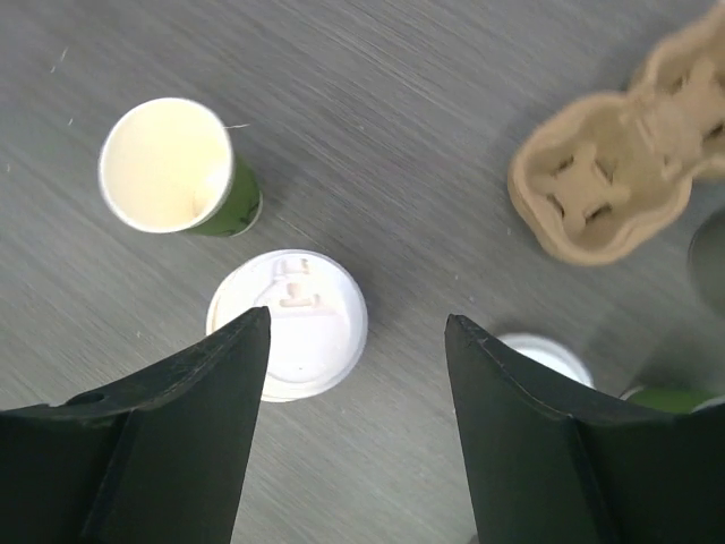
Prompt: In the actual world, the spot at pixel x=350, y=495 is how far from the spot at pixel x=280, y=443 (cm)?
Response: 7.2cm or so.

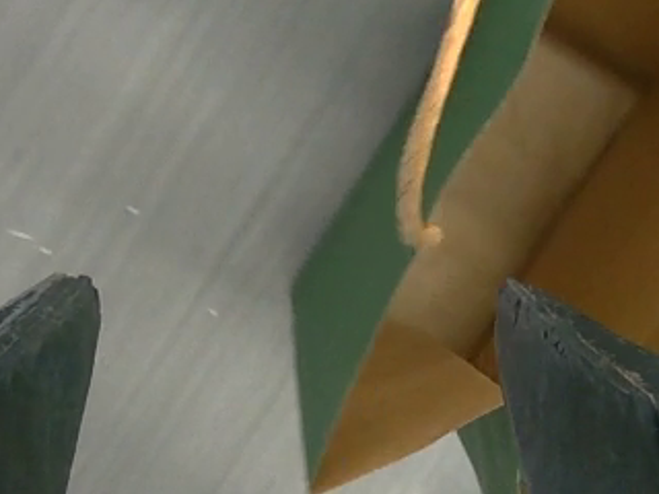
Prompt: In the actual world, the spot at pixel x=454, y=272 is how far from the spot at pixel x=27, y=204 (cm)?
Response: 24.5cm or so.

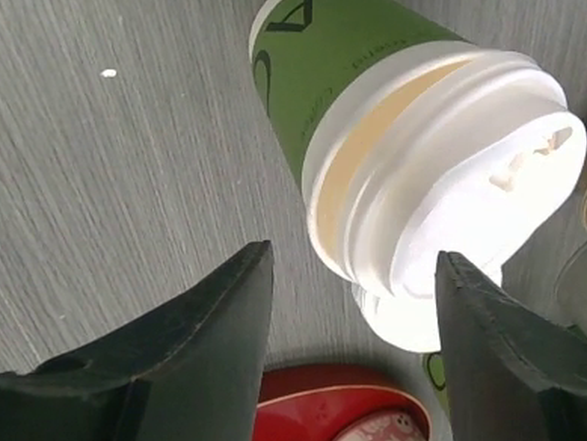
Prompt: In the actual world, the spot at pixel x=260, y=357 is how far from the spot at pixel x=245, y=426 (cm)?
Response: 2.0cm or so.

